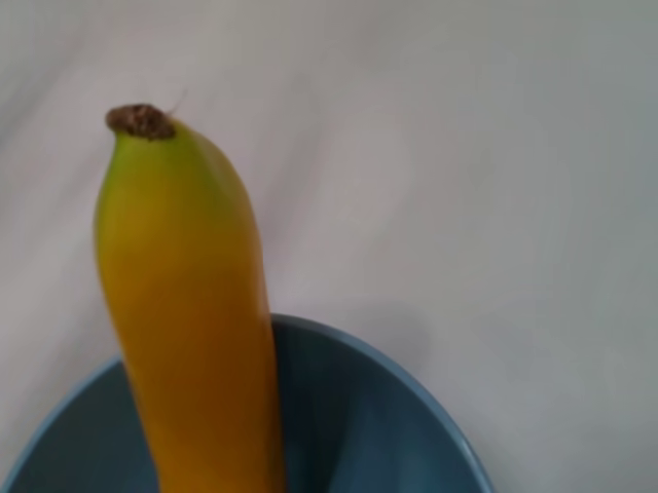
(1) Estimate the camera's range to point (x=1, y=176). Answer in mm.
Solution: 325mm
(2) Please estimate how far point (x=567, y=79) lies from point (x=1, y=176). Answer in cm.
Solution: 28cm
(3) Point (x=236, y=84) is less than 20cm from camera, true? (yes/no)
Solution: No
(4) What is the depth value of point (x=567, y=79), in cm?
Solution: 26cm
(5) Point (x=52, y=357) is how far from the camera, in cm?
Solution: 27cm
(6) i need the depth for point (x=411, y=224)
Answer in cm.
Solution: 26cm
